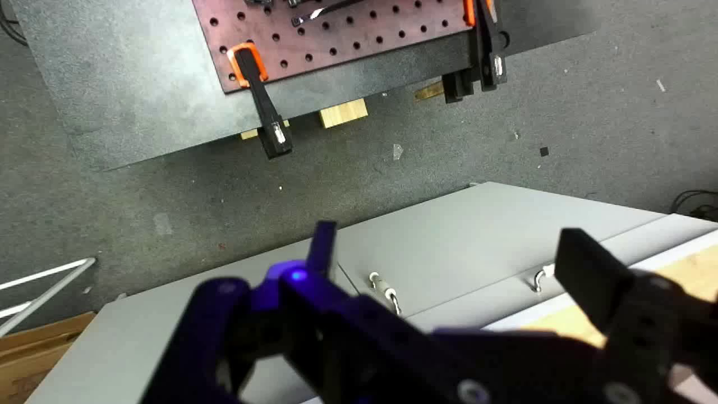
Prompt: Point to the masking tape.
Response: No masking tape in view

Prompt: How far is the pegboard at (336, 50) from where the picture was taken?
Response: 54.0 centimetres

